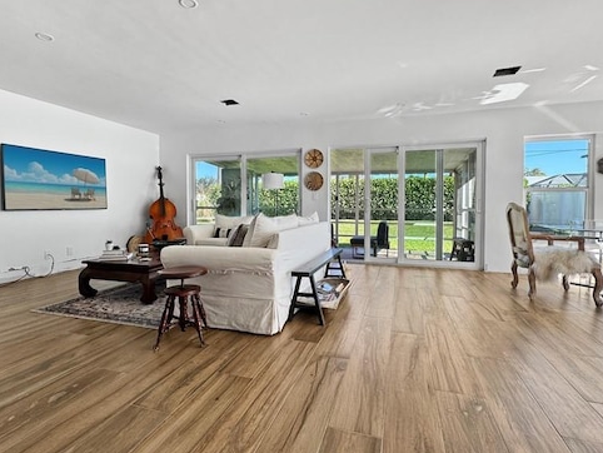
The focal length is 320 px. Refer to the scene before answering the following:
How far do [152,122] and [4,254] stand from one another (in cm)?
311

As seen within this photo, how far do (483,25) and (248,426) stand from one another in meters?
3.40

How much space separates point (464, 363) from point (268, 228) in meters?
1.83

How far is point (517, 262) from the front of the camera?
412 cm

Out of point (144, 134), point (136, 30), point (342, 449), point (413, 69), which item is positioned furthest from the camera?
point (144, 134)

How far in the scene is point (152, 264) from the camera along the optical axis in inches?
136

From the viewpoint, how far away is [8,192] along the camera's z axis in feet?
14.1

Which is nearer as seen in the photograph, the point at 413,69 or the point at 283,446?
the point at 283,446

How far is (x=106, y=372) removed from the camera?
2.05 m

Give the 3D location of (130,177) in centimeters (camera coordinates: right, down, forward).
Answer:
(-338, -99, 630)

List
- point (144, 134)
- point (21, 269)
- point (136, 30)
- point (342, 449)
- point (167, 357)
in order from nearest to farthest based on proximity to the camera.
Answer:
point (342, 449)
point (167, 357)
point (136, 30)
point (21, 269)
point (144, 134)

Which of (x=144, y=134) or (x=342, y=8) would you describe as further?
(x=144, y=134)

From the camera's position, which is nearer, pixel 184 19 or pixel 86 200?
pixel 184 19

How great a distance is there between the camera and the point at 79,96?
177 inches

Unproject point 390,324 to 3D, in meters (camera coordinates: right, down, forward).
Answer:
(0.79, 0.86, 2.90)

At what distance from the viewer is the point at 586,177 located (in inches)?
200

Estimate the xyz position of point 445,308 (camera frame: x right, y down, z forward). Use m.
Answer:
(1.49, 0.84, 3.38)

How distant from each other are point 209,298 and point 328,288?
4.33ft

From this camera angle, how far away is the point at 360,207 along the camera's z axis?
6.48m

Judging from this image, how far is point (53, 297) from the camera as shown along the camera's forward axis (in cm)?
372

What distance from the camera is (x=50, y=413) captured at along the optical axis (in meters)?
1.65

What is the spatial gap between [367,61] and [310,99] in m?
1.40

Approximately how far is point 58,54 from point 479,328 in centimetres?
477
